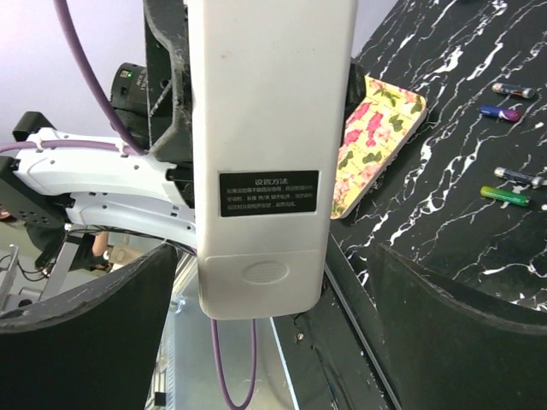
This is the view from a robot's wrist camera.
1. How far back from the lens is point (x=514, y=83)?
About 37 centimeters
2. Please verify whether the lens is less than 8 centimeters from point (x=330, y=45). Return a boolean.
False
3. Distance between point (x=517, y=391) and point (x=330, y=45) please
About 10 centimeters
